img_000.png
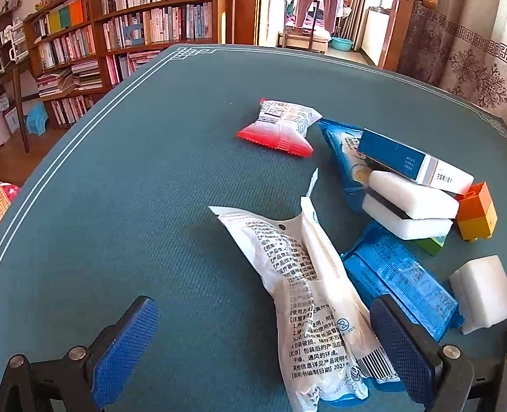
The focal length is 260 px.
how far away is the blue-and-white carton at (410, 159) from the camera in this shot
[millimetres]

141

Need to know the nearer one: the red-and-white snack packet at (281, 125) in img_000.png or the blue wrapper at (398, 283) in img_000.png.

blue wrapper

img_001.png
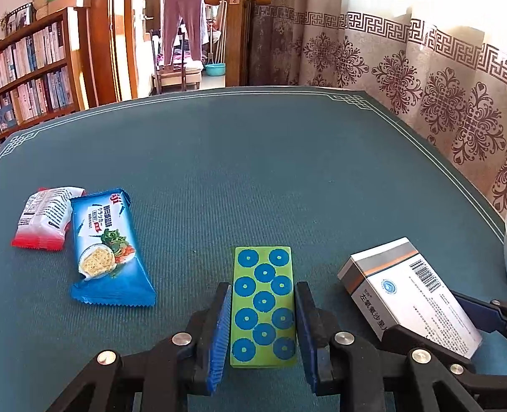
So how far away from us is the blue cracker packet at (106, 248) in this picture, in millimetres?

150

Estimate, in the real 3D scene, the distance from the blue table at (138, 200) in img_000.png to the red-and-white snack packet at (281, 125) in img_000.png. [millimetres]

134

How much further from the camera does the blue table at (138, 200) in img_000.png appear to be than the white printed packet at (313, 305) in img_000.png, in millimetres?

81

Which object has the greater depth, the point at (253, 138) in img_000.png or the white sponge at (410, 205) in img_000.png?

point at (253, 138) in img_000.png

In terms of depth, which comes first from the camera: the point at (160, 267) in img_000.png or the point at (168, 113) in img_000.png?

point at (160, 267) in img_000.png

